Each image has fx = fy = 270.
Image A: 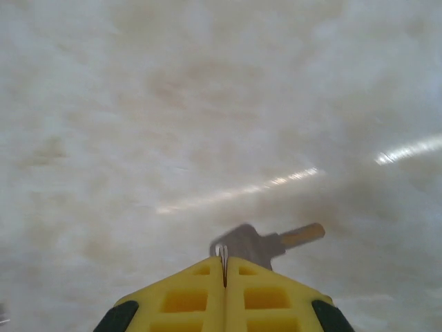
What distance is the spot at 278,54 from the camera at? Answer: The estimated depth of the spot at 278,54 from the camera is 19.7 centimetres.
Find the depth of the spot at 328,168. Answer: The camera is separated from the spot at 328,168 by 18.7 centimetres.
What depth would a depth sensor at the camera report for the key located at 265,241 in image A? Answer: The image puts the key located at 265,241 in image A at a depth of 20.4 centimetres.
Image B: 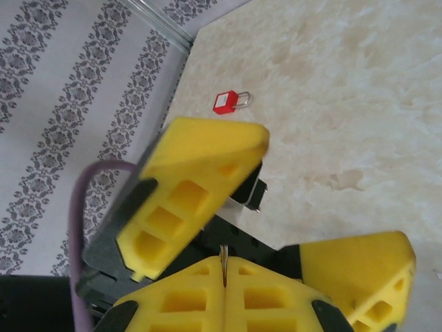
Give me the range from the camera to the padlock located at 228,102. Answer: The camera is separated from the padlock located at 228,102 by 52.4 centimetres.
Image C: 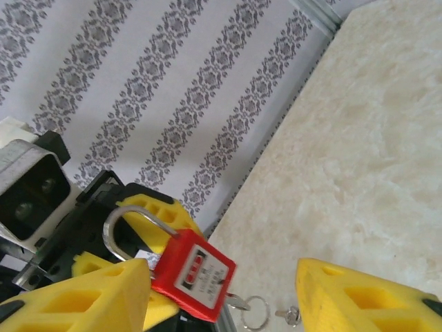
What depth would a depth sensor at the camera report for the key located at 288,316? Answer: In this image, the depth of the key located at 288,316 is roughly 38.9 centimetres.
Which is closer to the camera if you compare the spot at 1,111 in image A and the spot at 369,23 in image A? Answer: The nearer to the camera, of the spot at 1,111 in image A and the spot at 369,23 in image A, is the spot at 369,23 in image A.
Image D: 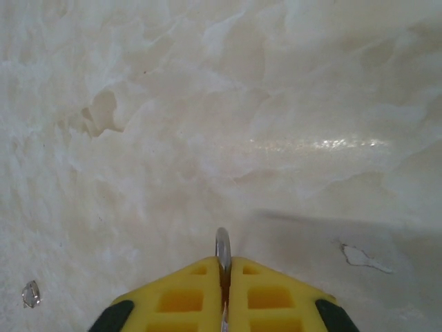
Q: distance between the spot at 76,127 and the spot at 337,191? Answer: As the crow flies, the spot at 76,127 to the spot at 337,191 is 17.5 centimetres.
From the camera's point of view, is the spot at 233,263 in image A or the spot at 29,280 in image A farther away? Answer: Checking the spot at 29,280 in image A against the spot at 233,263 in image A, the farther from the camera turns out to be the spot at 29,280 in image A.
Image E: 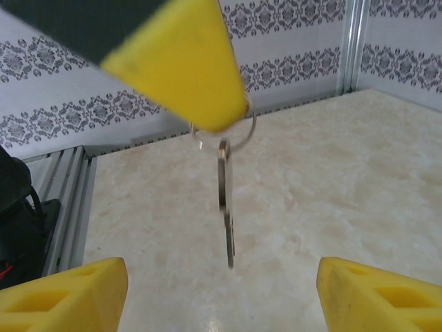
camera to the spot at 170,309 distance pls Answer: The spot at 170,309 lies at roughly 28.0 centimetres from the camera.
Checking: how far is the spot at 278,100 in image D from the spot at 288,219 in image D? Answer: Taking depth into account, the spot at 278,100 in image D and the spot at 288,219 in image D are 4.7 centimetres apart.
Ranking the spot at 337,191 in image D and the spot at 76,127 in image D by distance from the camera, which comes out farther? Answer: As for the spot at 337,191 in image D and the spot at 76,127 in image D, the farther away is the spot at 76,127 in image D.
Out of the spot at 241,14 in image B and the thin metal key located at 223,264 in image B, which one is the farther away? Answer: As for the spot at 241,14 in image B and the thin metal key located at 223,264 in image B, the farther away is the spot at 241,14 in image B.
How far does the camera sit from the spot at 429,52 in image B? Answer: Looking through the camera, the spot at 429,52 in image B is about 30.9 centimetres away.
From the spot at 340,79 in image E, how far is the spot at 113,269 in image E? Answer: Measured in 3D, the distance from the spot at 340,79 in image E to the spot at 113,269 in image E is 83.0 centimetres.
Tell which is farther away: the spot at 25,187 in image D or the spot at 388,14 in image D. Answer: Of the spot at 25,187 in image D and the spot at 388,14 in image D, the camera is farther from the spot at 25,187 in image D.
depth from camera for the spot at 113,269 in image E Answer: Judging by eye, the spot at 113,269 in image E is 8.3 centimetres from the camera.
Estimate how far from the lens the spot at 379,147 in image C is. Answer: The spot at 379,147 in image C is at a depth of 39.7 centimetres.
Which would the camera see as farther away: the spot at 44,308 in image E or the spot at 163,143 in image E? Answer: For the spot at 44,308 in image E versus the spot at 163,143 in image E, the deeper object is the spot at 163,143 in image E.
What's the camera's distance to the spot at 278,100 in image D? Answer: Judging by eye, the spot at 278,100 in image D is 10.4 centimetres from the camera.
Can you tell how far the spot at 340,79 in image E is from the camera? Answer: The depth at the spot at 340,79 in image E is 76.8 centimetres.
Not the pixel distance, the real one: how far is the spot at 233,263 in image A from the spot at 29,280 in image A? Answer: distance from the spot at 233,263 in image A to the spot at 29,280 in image A is roughly 33.6 centimetres
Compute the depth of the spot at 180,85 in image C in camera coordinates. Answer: The image puts the spot at 180,85 in image C at a depth of 68.9 centimetres.
